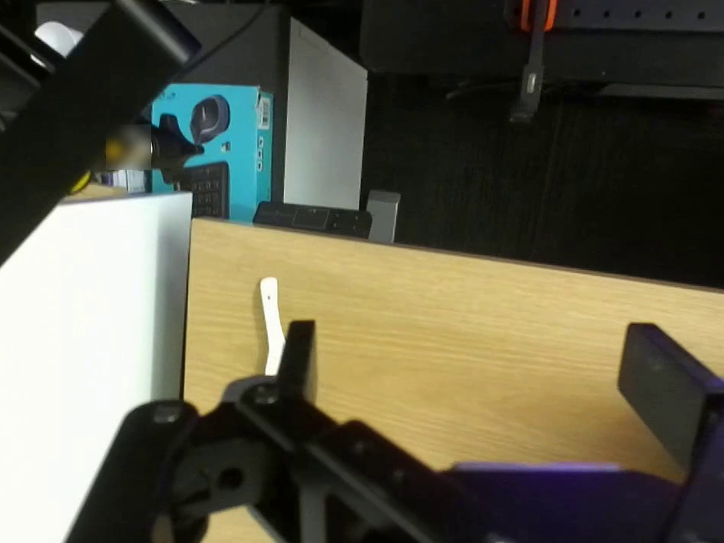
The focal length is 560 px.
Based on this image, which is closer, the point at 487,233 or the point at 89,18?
the point at 89,18

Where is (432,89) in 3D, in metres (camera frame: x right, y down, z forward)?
(0.158, -0.408, 1.262)

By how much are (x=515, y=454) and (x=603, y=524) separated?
1.708 feet

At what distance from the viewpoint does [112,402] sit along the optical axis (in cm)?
65.4

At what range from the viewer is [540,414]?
0.555m

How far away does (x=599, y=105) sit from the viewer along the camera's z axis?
1.186 meters

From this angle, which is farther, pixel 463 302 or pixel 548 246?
pixel 548 246

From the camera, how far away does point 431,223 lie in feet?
4.377

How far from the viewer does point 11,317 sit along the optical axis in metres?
0.504

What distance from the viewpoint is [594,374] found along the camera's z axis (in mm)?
537

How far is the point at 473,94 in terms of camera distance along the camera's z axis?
1.243 meters

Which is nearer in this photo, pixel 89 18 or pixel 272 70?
pixel 272 70

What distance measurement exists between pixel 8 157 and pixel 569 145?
117.4 cm

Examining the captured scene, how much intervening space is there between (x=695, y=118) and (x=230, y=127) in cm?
94.1

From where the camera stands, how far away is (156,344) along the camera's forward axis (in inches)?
28.41

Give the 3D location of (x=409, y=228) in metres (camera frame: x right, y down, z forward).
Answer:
(0.114, -0.103, 1.350)

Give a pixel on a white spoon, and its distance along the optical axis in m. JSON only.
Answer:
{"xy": [272, 309], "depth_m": 0.597}

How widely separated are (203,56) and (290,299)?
431 millimetres
